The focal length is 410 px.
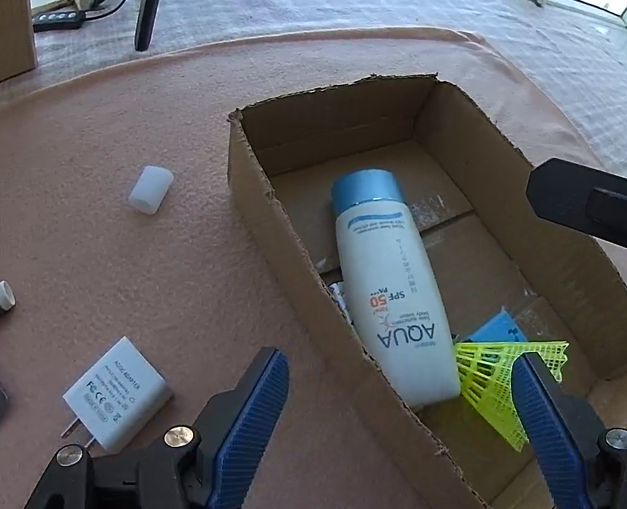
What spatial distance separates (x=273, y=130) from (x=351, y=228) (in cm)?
7.7

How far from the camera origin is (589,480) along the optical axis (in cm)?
5.5

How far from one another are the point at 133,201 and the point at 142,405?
12.6 cm

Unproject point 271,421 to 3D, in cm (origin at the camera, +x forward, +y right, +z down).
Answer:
(10.2, -1.3, 4.4)

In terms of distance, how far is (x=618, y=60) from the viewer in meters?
0.676

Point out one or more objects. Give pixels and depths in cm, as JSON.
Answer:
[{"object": "white cap", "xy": [150, 190], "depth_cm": 23.9}, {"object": "open cardboard box", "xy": [591, 252], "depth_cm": 21.7}, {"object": "white charger", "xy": [117, 401], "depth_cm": 16.5}, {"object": "blue cap", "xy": [367, 189], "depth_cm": 23.4}]

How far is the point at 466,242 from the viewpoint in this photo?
0.273 m

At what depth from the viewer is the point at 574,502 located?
0.055m

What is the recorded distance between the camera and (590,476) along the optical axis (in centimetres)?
5.5

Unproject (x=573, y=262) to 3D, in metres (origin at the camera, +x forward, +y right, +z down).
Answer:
(0.230, 0.170, 0.006)

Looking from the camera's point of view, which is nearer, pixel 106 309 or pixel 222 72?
pixel 106 309

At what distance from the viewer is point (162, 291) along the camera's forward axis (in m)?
0.220

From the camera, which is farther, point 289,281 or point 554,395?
point 289,281

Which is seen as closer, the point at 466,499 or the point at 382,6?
the point at 466,499

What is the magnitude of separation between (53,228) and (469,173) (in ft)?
0.962

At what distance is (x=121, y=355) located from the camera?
0.177 meters

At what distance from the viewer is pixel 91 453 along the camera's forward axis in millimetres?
167

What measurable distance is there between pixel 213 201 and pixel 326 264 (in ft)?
0.276
